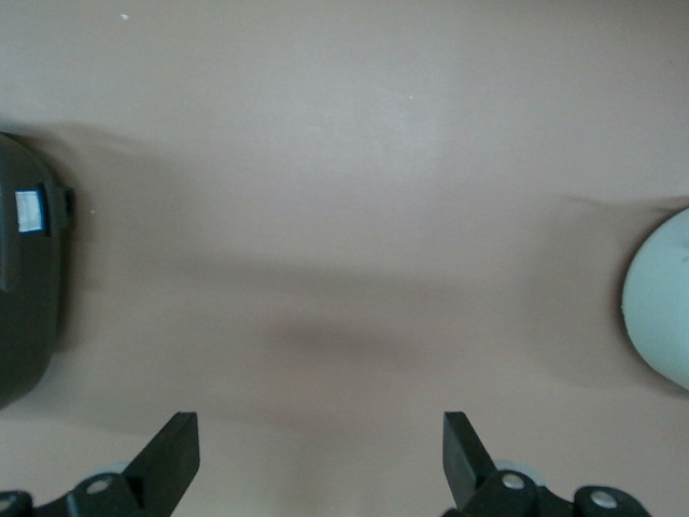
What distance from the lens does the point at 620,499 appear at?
0.308 feet

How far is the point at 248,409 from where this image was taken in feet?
1.96

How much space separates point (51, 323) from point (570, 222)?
2.238ft

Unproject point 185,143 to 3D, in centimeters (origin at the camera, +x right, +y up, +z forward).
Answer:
(-20.8, 15.3, 53.2)

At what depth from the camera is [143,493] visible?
0.11 m

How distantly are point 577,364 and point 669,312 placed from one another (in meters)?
0.14

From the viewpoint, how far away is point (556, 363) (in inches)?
22.52

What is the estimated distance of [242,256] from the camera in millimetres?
557

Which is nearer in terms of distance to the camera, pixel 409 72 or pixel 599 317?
pixel 409 72

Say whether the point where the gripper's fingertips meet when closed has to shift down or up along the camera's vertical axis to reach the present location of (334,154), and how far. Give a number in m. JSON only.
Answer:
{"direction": "up", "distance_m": 0.200}

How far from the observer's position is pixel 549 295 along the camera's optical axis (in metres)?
0.56

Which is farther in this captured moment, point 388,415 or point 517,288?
point 388,415

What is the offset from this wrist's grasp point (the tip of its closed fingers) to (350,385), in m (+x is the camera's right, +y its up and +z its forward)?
(0.014, -0.109, 0.422)

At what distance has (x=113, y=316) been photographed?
57.8 centimetres

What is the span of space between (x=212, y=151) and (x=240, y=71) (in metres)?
0.10

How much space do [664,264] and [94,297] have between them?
72.5 centimetres

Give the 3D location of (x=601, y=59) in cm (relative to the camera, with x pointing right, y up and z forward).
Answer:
(30.6, 24.6, 50.0)

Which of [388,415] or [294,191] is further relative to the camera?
[388,415]

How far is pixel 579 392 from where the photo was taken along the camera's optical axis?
1.900 feet

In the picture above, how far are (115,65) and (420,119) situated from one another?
1.267ft

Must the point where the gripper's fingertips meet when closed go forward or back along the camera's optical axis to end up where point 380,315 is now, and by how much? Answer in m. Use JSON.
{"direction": "forward", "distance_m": 0.402}

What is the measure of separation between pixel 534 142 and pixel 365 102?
21.7cm

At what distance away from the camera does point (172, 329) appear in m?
0.58

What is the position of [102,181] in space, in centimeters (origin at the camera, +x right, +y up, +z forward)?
(-32.2, 10.7, 54.4)

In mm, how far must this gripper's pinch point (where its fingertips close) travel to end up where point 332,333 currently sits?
410
